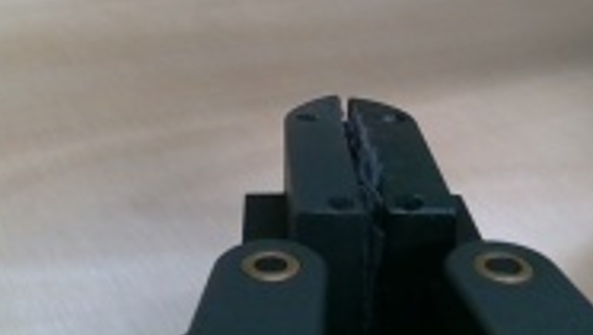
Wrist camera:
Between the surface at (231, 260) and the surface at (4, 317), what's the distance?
0.059m.
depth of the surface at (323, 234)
0.081m.
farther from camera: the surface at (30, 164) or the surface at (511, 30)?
The surface at (511, 30).
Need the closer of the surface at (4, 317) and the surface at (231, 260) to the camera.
The surface at (231, 260).
